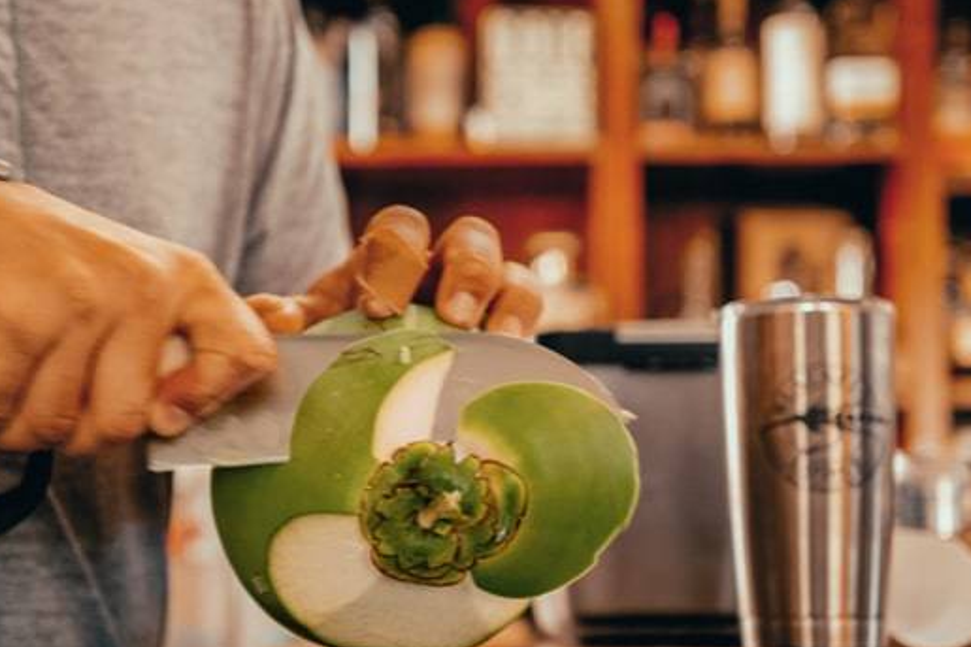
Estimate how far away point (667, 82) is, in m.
2.980
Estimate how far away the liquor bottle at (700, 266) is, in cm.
299.0
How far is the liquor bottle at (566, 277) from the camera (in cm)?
280.1
